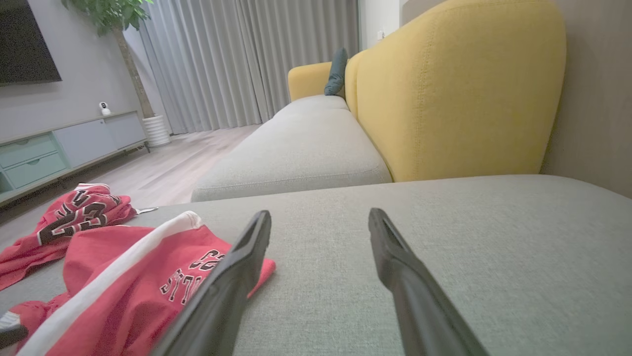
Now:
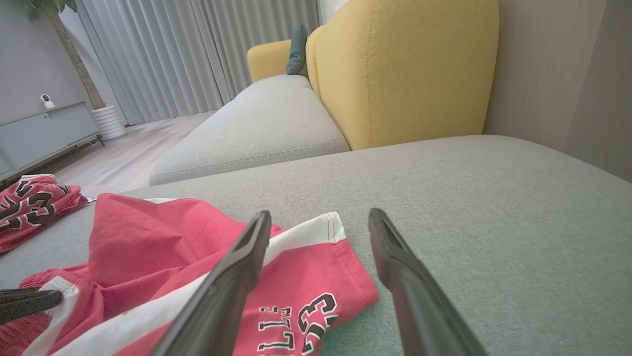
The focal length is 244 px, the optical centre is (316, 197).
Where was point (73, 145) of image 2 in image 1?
[123, 149]
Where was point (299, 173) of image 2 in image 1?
[347, 205]
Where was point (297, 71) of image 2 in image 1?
[335, 92]
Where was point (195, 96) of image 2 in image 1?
[235, 111]
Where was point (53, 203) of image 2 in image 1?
[105, 214]
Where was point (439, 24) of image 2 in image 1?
[501, 58]
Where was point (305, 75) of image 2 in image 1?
[342, 96]
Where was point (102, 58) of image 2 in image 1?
[157, 72]
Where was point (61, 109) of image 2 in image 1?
[116, 116]
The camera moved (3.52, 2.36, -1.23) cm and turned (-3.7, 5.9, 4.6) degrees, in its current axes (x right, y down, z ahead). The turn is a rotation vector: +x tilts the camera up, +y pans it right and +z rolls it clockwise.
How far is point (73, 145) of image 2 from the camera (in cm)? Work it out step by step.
Match in image 1: (123, 149)
Lens distortion: too large to triangulate
Depth by eye ≈ 230.8 cm
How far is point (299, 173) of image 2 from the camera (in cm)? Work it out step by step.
Match in image 1: (347, 205)
Lens distortion: small
Corrected for the turn = (347, 205) rotated by (3.7, -5.9, -4.6) degrees = (322, 188)
Shift in x = 322 − 299 = 23 px
Pixels from centre = 322 − 316 = 6 px
Depth = (focal length × move right − pixels from centre × move ahead) ÷ shift = (244 × 3.52 − 6 × (-1.23)) ÷ 23 = (858.88 − (-7.38)) ÷ 23 = 866.26 ÷ 23 = 37.7 cm
